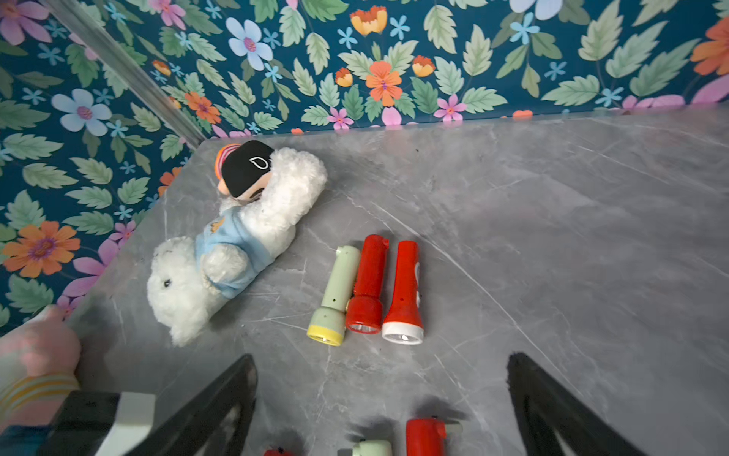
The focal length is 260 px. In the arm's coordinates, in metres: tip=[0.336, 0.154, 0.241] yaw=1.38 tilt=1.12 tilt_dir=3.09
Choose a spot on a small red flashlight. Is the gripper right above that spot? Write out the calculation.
Small red flashlight: pixel (426, 431)
Spot straight below the gripper: (436, 406)
Offset right in the picture ≈ -0.007 m
Offset up in the picture ≈ -0.020 m
Picture right, in the arm's axes = (cos(yaw), sin(yaw)) = (cos(1.38), sin(1.38)) = (0.190, 0.982)
Picture up, in the arm's axes = (-sin(yaw), cos(yaw)) = (-0.982, 0.190)
Move = offset right · picture right + offset up · picture up = -0.007 · (0.190, 0.982) + (-0.020) · (-0.982, 0.190) = (0.018, -0.011) m
Goal = tip + move = (0.336, 0.154) + (0.018, -0.011) = (0.354, 0.143) m
Length of the move = √(0.018² + (-0.011)²) = 0.021 m
Lined up (within 0.02 m)? 0.021 ≥ 0.02, so no
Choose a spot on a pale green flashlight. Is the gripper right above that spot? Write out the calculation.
Pale green flashlight: pixel (325, 331)
Spot straight below the gripper: (436, 406)
Offset right in the picture ≈ -0.116 m
Offset up in the picture ≈ 0.067 m
Picture right, in the arm's axes = (cos(yaw), sin(yaw)) = (cos(1.38), sin(1.38)) = (0.190, 0.982)
Picture up, in the arm's axes = (-sin(yaw), cos(yaw)) = (-0.982, 0.190)
Move = offset right · picture right + offset up · picture up = -0.116 · (0.190, 0.982) + 0.067 · (-0.982, 0.190) = (-0.088, -0.101) m
Goal = tip + move = (0.336, 0.154) + (-0.088, -0.101) = (0.248, 0.053) m
Length of the move = √((-0.088)² + (-0.101)²) = 0.134 m
Lined up (within 0.02 m)? 0.134 ≥ 0.02, so no
